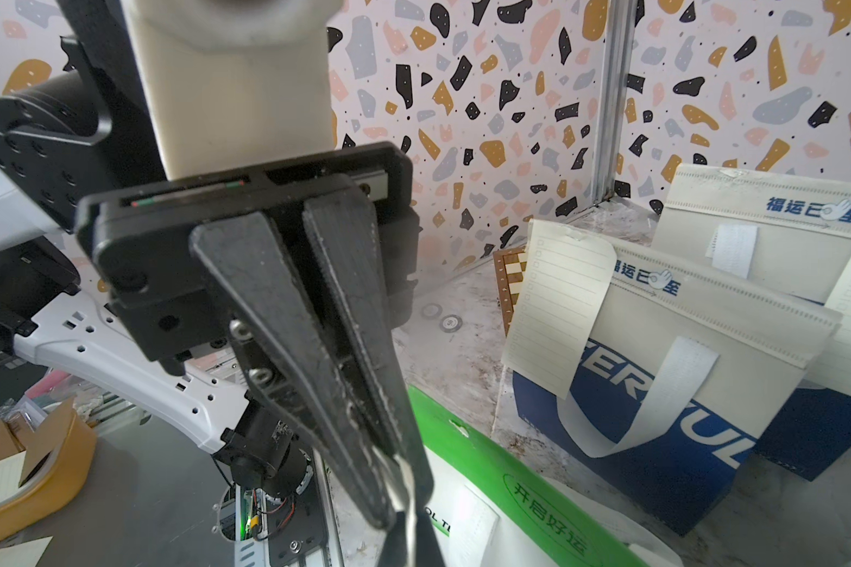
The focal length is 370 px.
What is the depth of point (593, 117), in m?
0.72
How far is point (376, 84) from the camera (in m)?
0.57
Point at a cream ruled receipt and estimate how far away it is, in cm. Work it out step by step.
Pixel: (572, 257)
Edges: (534, 382), (577, 229)
Size in the image = √((577 - 534)² + (382 - 229)²) = 159 px
Real size ≈ 13.6 cm
Distance = focal length · real size / size in the image = 370 · 13.6 / 159 = 31.6 cm
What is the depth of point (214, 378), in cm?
40.8
